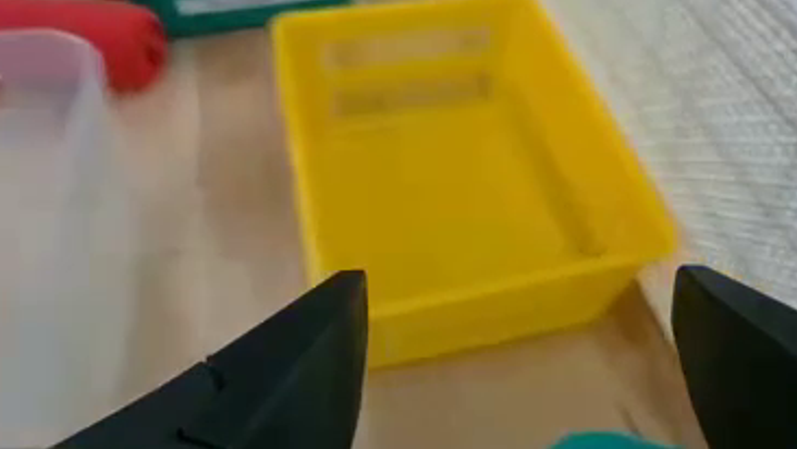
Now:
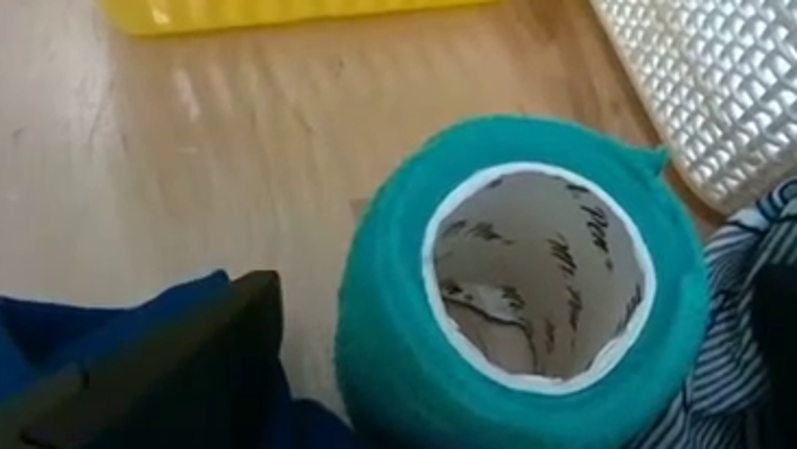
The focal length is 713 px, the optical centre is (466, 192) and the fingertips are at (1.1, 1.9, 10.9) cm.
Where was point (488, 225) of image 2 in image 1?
out of view
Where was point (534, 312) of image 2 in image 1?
out of view
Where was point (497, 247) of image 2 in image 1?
out of view
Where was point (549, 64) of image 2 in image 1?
[633, 362]
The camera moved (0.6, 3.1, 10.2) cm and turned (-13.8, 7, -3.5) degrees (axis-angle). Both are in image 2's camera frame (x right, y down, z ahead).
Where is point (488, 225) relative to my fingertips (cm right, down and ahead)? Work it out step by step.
In image 1: out of view, so can't triangulate
Depth ≈ 10.2 cm
Right of the camera = (x - centre x) · depth / focal length = (488 - 466) · 10.2 / 713 = 0.3 cm
Down from the camera = (y - centre y) · depth / focal length = (225 - 192) · 10.2 / 713 = 0.5 cm
Offset = (right, down, depth) - fingertips = (0.3, 0.5, 10.2) - (1.1, 1.9, 10.9) = (-0.8, -1.4, -0.7) cm
Would the fingertips close on that exact spot? maybe
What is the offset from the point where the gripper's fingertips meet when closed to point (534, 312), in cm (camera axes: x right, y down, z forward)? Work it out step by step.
In image 1: out of view, so can't triangulate
Depth ≈ 12.6 cm
Right of the camera = (x - centre x) · depth / focal length = (534 - 466) · 12.6 / 713 = 1.2 cm
Down from the camera = (y - centre y) · depth / focal length = (312 - 192) · 12.6 / 713 = 2.1 cm
Offset = (right, down, depth) - fingertips = (1.2, 2.1, 12.6) - (1.1, 1.9, 10.9) = (0.1, 0.2, 1.7) cm
Would the fingertips close on that exact spot? maybe
